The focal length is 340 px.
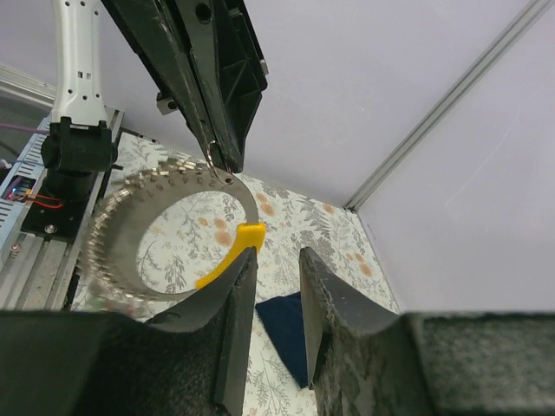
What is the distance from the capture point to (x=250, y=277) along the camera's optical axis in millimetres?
119

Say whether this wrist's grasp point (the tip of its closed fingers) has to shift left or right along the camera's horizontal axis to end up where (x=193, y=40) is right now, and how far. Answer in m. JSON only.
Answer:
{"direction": "left", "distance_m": 0.043}

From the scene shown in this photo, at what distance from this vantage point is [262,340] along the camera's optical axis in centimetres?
57.2

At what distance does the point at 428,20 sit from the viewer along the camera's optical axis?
75.8 cm

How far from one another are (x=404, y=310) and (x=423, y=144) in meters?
0.458

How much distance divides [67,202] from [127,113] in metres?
0.333

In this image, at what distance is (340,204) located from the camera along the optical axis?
3.705 ft

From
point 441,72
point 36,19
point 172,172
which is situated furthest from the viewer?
point 441,72

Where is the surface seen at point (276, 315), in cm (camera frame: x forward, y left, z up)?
(59.0, 0.7, -17.9)

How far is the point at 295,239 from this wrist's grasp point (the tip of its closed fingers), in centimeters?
66.6

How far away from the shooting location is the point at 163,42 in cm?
17.1

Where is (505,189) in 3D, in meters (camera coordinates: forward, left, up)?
(0.719, -0.481, 0.048)

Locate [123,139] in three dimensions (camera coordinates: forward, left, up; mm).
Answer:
(735, 342, 159)

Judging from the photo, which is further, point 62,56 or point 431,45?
point 431,45

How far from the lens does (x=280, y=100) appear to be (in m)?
0.833

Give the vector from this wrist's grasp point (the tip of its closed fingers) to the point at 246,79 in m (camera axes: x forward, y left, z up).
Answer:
(0.065, 0.021, 0.103)

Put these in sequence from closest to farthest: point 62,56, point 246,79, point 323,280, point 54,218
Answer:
point 323,280, point 246,79, point 62,56, point 54,218

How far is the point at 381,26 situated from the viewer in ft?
2.467

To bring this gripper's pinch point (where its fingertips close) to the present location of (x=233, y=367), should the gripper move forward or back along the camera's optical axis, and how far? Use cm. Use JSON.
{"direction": "back", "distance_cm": 7.6}

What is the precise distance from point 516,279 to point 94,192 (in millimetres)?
806

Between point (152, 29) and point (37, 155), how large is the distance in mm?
547

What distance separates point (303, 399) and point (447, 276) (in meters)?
0.453

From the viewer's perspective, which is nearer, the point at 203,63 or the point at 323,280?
the point at 323,280

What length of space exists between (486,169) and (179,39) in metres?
0.792

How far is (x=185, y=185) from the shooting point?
16.8cm

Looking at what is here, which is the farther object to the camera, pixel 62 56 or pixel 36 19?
pixel 36 19

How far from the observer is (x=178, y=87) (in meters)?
0.173
